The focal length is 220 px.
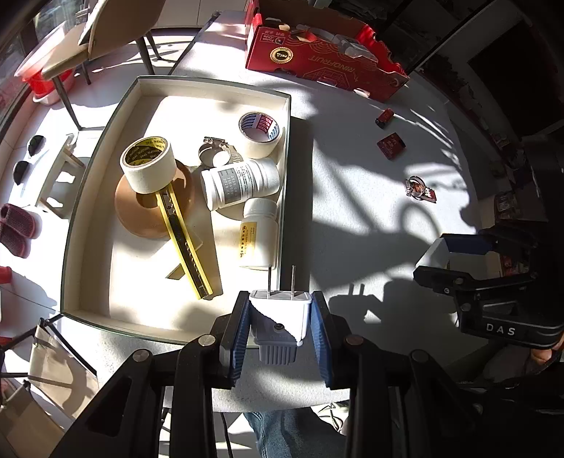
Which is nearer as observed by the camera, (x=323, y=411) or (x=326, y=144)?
(x=326, y=144)

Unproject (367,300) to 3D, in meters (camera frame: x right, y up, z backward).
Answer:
(0.106, -0.088, -0.252)

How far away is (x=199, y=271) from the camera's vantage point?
187 mm

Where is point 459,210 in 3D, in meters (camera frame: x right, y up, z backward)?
(0.401, 0.048, -0.387)

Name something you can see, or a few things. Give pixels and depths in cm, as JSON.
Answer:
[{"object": "cream tray", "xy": [104, 182], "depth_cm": 18.5}, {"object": "red carton", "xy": [321, 60], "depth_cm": 27.9}, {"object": "yellow utility knife", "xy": [184, 240], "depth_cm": 18.3}, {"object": "white two-prong plug adapter", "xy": [280, 317], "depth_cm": 10.6}]

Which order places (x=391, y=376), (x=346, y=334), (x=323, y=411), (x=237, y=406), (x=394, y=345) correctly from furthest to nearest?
(x=323, y=411)
(x=394, y=345)
(x=237, y=406)
(x=346, y=334)
(x=391, y=376)

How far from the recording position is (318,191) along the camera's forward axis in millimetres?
267

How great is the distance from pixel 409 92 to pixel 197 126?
0.565 m

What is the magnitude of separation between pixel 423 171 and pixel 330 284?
1.013 feet

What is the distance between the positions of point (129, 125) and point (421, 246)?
452 millimetres

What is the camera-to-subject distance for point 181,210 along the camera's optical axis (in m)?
0.189

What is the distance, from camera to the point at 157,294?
0.592 feet

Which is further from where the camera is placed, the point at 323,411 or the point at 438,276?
the point at 323,411

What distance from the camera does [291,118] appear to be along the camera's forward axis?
0.287 meters

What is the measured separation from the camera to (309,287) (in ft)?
0.764

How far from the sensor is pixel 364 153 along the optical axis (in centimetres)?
31.4

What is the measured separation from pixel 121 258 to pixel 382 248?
1.016 ft

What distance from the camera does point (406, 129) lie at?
0.383m
